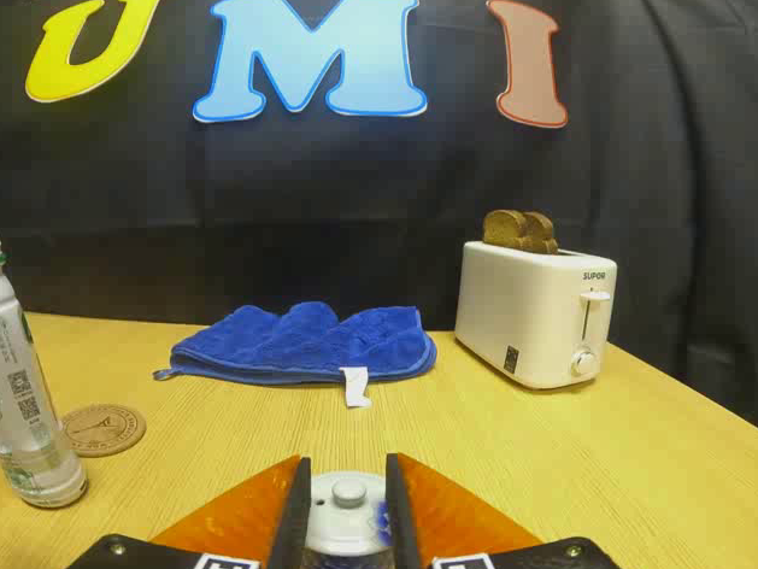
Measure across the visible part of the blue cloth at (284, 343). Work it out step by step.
Actual size: about 30.7 cm
Edge pixels: (172, 348), (428, 337)
Size in the image = sqrt((428 - 172)^2 + (348 - 337)^2) = 256 px
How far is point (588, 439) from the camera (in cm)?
26.5
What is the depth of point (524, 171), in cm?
62.1
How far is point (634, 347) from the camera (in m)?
0.556
